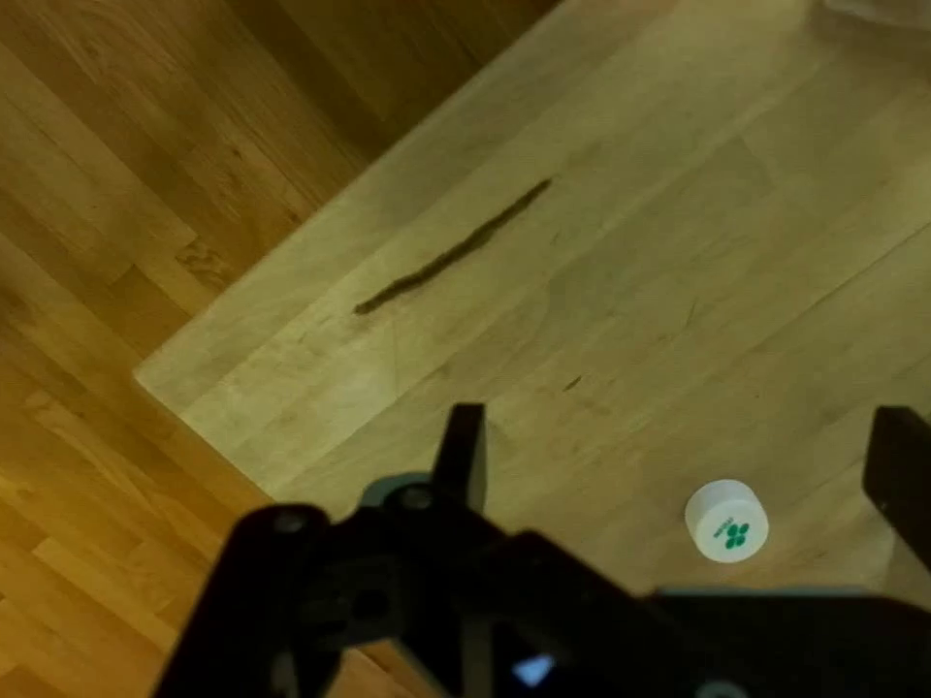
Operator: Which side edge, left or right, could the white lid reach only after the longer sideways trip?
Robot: left
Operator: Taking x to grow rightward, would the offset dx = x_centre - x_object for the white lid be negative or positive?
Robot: negative
